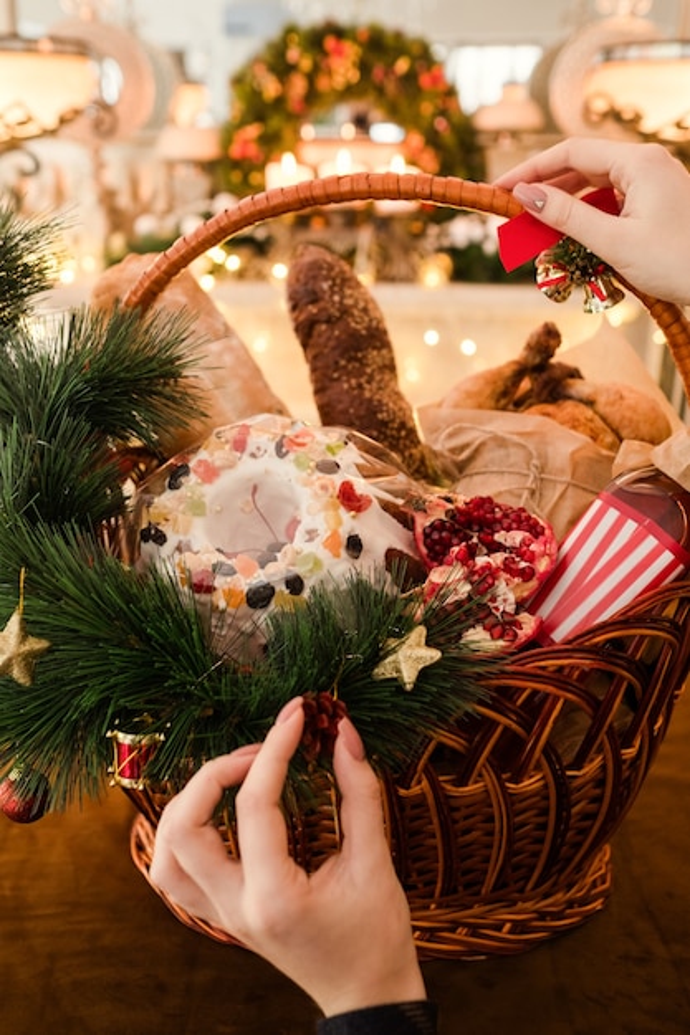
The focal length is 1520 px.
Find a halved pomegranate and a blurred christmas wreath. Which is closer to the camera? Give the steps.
Halved pomegranate: pixel (485, 561), depth ≈ 97.4 cm
Blurred christmas wreath: pixel (340, 81), depth ≈ 304.9 cm
Depths: 97.4 < 304.9
Closer: halved pomegranate
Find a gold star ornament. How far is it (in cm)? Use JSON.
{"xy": [406, 658], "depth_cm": 82.6}
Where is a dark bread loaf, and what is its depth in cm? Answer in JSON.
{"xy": [351, 356], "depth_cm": 126.8}
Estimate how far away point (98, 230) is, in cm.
356.3
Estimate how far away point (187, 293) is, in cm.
122.4
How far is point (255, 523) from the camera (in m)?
1.014
